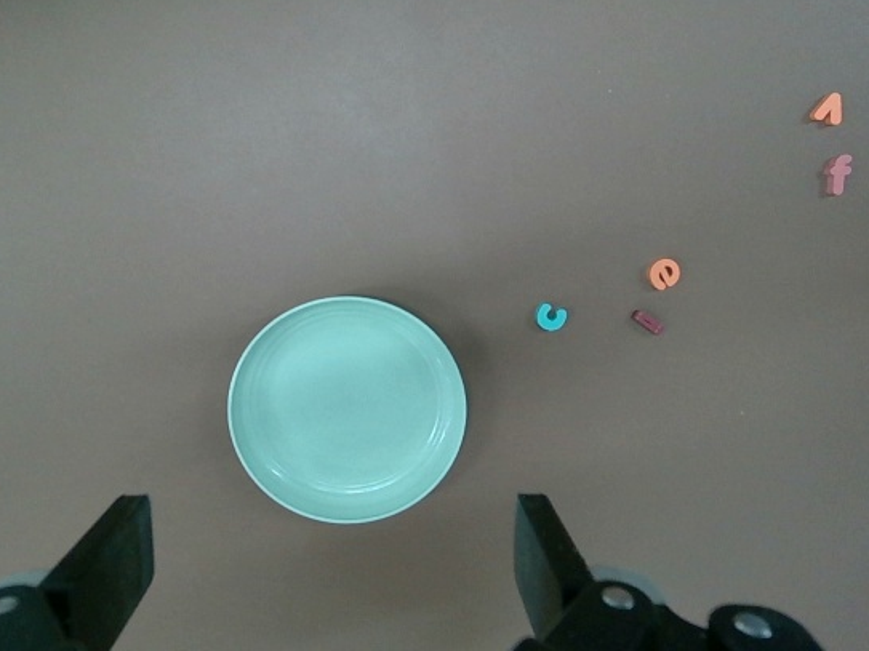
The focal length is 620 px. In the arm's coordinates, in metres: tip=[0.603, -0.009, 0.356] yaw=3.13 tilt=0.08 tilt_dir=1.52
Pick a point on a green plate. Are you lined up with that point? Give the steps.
Green plate: pixel (346, 402)
Spot straight below the gripper: (363, 275)
Offset right in the picture ≈ -0.017 m
Offset up in the picture ≈ -0.109 m
Picture right, in the arm's axes = (cos(yaw), sin(yaw)) = (cos(3.13), sin(3.13)) = (-1.000, 0.012)
Picture up, in the arm's axes = (-sin(yaw), cos(yaw)) = (-0.012, -1.000)
Move = offset right × picture right + offset up × picture up = -0.017 × (-1.000, 0.012) + (-0.109) × (-0.012, -1.000) = (0.018, 0.109) m
Goal = tip + move = (0.603, -0.009) + (0.018, 0.109) = (0.621, 0.100) m
Length of the move = √(0.018² + 0.109²) = 0.110 m
Lined up (within 0.02 m)? 0.110 ≥ 0.02, so no
